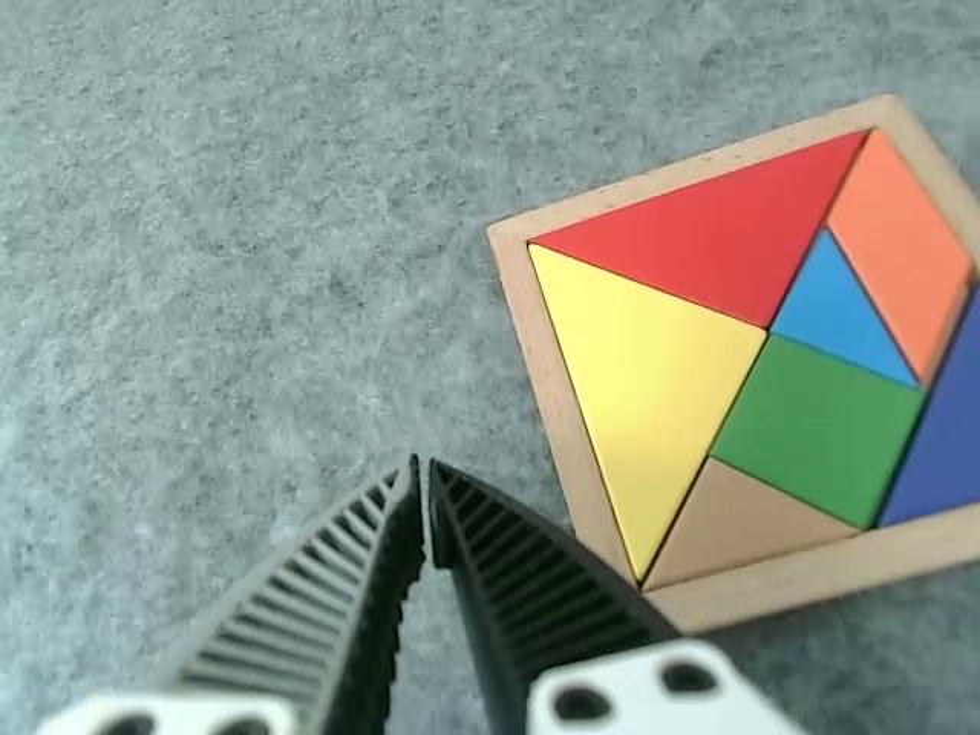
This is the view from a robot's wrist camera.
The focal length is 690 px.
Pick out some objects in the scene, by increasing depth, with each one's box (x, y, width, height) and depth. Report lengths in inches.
- blue triangle block: [877, 289, 103, 236], 5.9 in
- brown triangle block: [643, 458, 216, 133], 6.1 in
- green square block: [710, 335, 213, 193], 6.2 in
- wooden puzzle tray: [488, 95, 492, 537], 6.7 in
- blue triangle block: [770, 230, 147, 157], 6.7 in
- orange parallelogram block: [828, 130, 143, 253], 6.8 in
- yellow triangle block: [530, 245, 236, 335], 6.8 in
- red triangle block: [533, 132, 334, 196], 7.2 in

